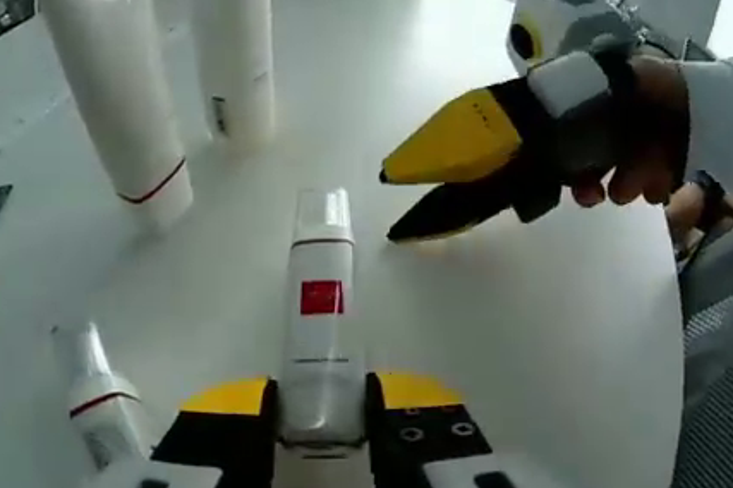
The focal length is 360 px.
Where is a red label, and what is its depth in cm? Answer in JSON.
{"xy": [320, 296], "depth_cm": 12.5}
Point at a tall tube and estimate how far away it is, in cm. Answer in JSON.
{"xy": [110, 16], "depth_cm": 10.5}
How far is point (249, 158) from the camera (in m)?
0.23
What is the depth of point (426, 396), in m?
0.09
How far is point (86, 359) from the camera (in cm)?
11.6
